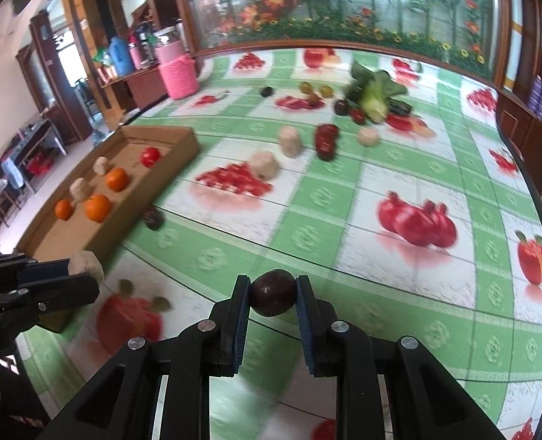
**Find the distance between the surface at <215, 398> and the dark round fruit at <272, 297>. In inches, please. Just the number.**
3.6

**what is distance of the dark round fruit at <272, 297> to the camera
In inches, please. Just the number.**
4.2

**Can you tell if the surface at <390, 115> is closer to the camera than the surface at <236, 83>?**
yes

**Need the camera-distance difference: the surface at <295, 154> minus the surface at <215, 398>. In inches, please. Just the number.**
5.4

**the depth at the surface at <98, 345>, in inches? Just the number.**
5.6

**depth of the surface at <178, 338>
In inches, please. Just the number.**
2.7

